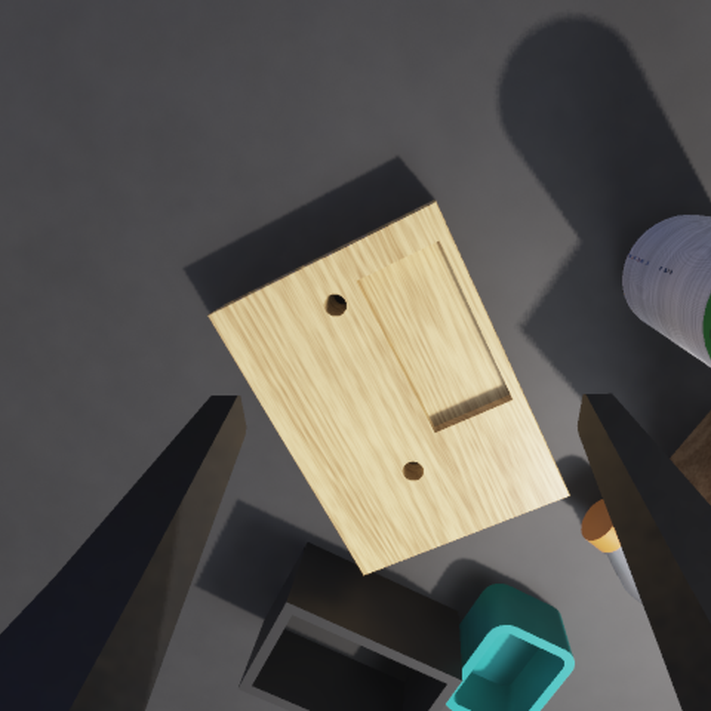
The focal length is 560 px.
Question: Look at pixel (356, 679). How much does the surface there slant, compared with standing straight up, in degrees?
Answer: around 0 degrees

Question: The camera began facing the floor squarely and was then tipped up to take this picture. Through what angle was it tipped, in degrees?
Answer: around 19 degrees

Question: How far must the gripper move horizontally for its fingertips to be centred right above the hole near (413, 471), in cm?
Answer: around 11 cm

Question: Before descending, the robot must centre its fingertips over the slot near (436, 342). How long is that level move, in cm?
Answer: around 3 cm

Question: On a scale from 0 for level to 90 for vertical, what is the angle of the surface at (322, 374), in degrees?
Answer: around 0 degrees

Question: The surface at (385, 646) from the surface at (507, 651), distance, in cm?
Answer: around 11 cm

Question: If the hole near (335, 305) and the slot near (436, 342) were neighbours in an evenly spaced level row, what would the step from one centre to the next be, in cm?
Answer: around 6 cm

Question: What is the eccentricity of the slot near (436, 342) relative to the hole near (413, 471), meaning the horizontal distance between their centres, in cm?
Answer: around 8 cm

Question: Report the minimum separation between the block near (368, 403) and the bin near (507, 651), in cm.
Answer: around 6 cm

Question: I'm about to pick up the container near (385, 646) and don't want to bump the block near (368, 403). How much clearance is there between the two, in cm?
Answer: around 2 cm

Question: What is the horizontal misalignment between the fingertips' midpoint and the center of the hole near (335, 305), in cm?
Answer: around 5 cm

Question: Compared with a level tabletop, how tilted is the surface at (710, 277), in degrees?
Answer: around 90 degrees

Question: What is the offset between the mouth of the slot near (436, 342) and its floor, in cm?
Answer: around 1 cm

